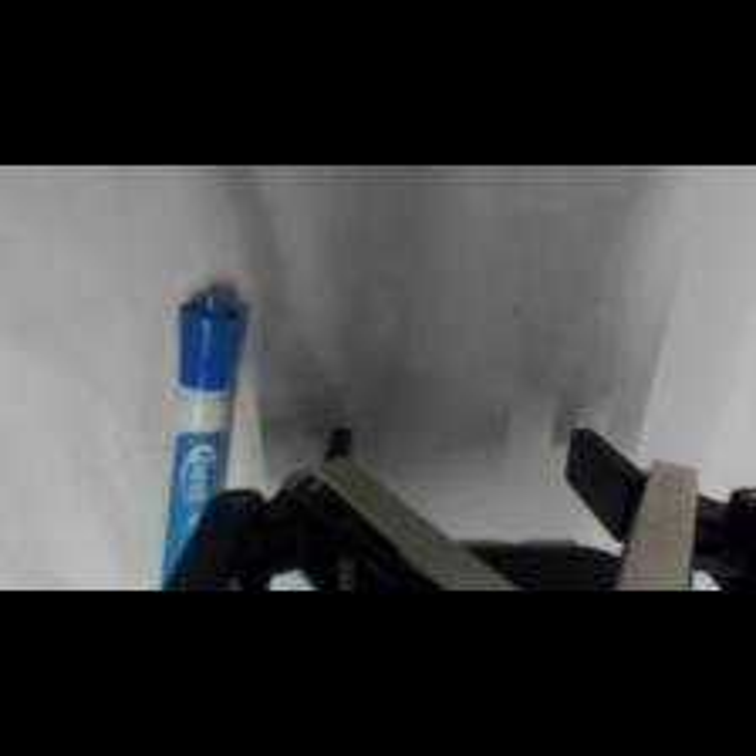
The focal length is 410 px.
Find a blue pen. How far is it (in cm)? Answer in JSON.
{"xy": [210, 329], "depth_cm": 11.2}
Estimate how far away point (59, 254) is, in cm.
11.7
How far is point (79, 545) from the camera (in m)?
0.149
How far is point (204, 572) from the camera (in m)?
0.078
